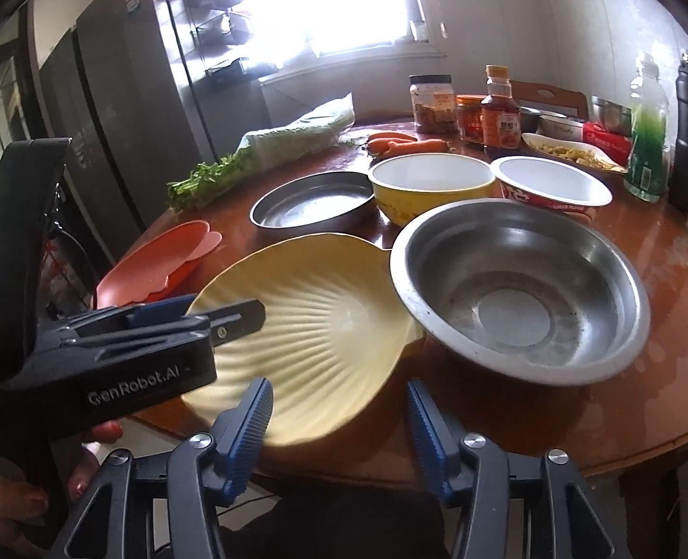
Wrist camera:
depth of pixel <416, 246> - 6.4 inches
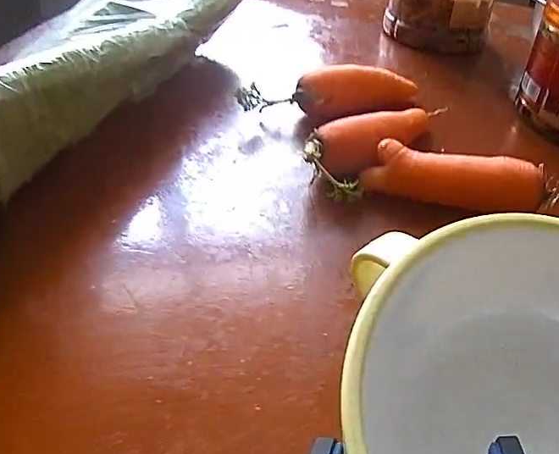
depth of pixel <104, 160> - 12.7 inches
